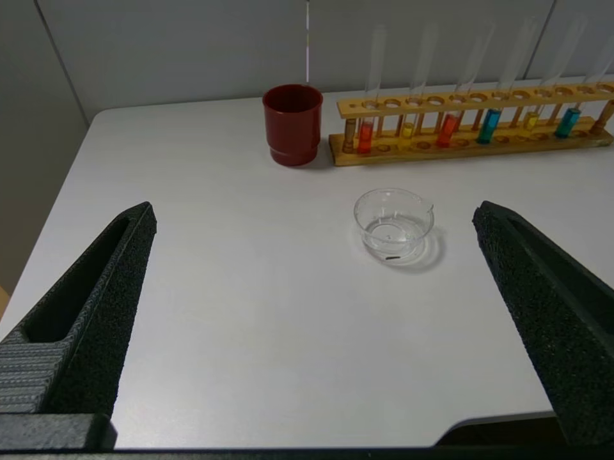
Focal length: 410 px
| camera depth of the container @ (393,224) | 50.5 cm |
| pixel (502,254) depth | 11.3 cm |
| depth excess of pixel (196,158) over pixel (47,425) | 54.1 cm |
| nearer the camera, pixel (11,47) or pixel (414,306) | Pixel (414,306) |
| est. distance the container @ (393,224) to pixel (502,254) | 39.5 cm |
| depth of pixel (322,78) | 72.7 cm |
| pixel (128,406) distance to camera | 35.8 cm |
